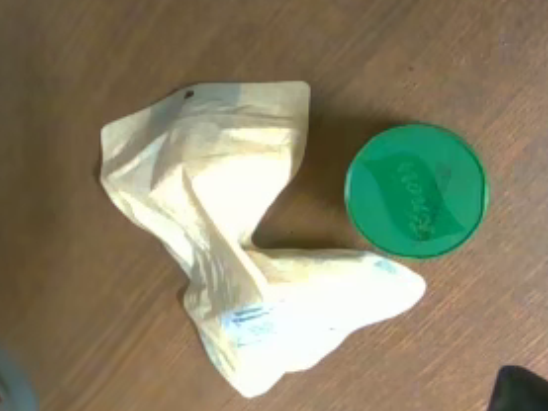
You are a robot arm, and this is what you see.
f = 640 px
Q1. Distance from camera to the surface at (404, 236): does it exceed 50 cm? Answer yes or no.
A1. no

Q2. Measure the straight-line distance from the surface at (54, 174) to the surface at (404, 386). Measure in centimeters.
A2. About 28.2 cm.

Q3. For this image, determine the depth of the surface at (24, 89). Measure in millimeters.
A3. It's roughly 466 mm from the lens.

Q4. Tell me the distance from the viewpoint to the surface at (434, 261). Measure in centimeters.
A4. Around 41.1 cm.

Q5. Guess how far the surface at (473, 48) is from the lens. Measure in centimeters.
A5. 39.2 cm or so.

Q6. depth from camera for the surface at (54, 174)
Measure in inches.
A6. It's 18.4 in away.

